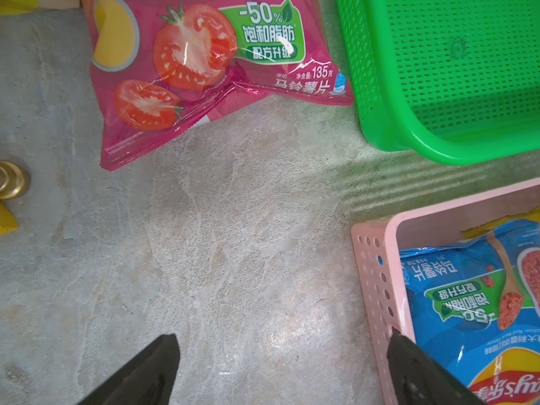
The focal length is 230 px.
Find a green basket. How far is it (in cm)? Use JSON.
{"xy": [502, 72], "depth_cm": 30.4}
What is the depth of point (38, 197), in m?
0.20
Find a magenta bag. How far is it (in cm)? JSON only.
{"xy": [187, 60], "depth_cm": 14.4}
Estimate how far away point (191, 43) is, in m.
0.14
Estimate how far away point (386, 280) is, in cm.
19.4
